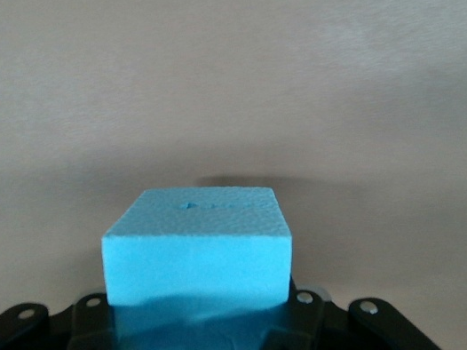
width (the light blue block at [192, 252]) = 58 millimetres
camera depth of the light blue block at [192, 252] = 102 millimetres
